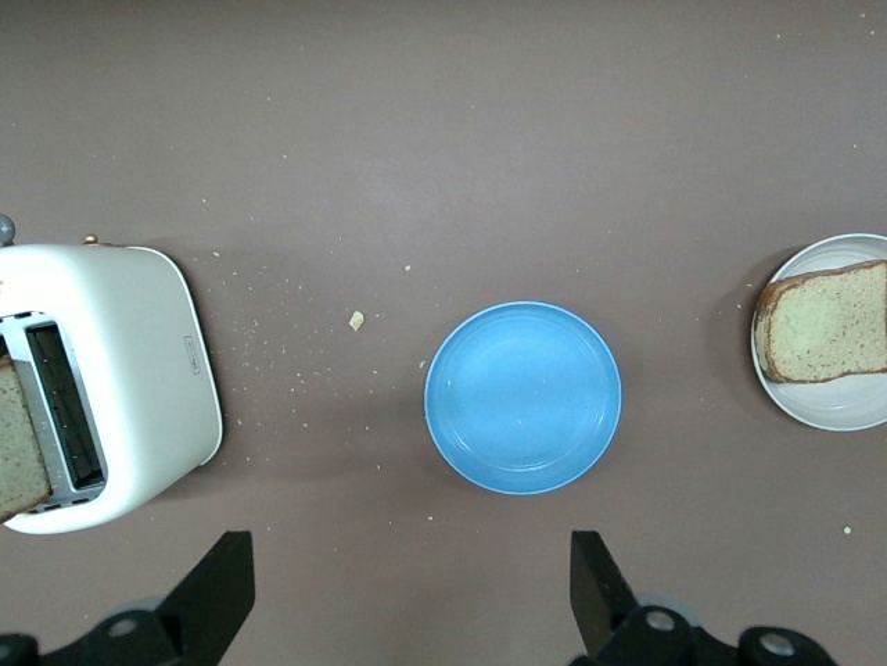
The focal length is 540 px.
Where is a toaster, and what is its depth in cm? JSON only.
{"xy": [100, 329], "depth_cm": 39.9}
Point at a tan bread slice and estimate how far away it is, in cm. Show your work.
Position in the image: (821, 322)
Endpoints: (816, 272), (832, 379)
Size in pixels = √((832 − 816)² + (379 − 272)²) = 108 px
Real size ≈ 10.9 cm
Depth = focal length × real size ÷ size in pixels = 540 × 10.9 ÷ 108 = 54.5 cm
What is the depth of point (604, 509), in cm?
57.8
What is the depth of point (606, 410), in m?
0.549
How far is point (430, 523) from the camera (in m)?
0.579
